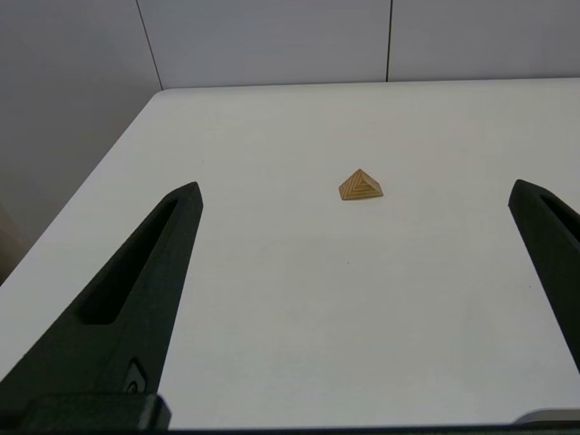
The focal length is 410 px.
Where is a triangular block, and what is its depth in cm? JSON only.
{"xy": [360, 187], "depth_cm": 46.0}
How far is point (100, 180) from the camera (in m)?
0.500
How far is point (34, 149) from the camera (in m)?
0.811
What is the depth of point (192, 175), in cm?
50.6
